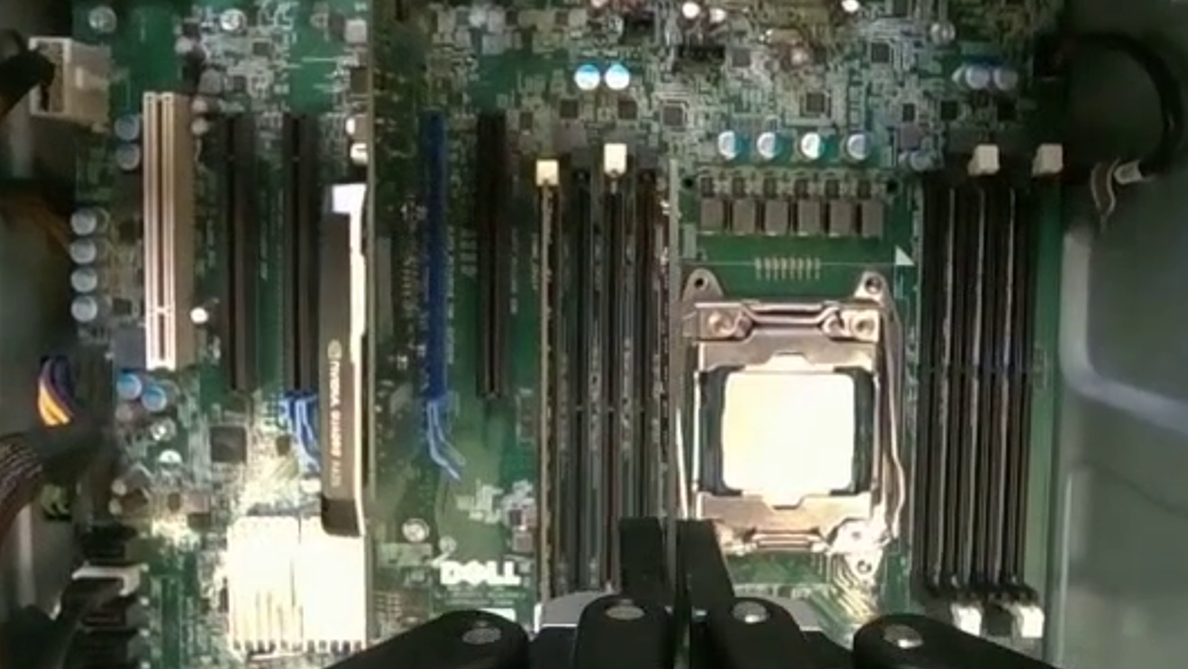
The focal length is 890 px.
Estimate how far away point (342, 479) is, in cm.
22.0
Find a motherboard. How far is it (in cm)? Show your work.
Position in the image: (459, 277)
Opposite edges: (111, 360), (1057, 273)
Size in the image = √((1057 − 111)² + (360 − 273)²) = 950 px
True size ≈ 30.8 cm
Distance = focal length × true size / size in the image = 890 × 30.8 / 950 = 28.9 cm
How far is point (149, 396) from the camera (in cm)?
27.9
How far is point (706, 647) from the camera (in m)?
0.108
